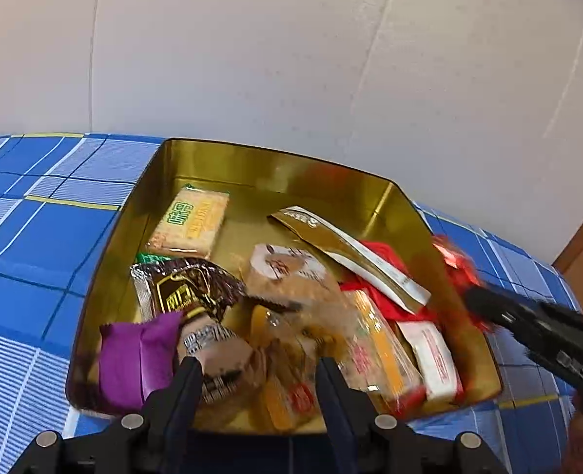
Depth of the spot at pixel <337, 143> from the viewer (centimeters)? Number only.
45.3
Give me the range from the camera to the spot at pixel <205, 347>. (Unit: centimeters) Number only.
14.1
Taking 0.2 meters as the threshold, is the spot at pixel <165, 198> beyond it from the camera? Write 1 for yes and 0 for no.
1
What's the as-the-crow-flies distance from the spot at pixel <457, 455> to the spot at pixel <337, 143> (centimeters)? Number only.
44.8
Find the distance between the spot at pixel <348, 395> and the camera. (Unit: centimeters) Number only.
8.2
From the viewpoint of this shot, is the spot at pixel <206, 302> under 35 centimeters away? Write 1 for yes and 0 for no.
1
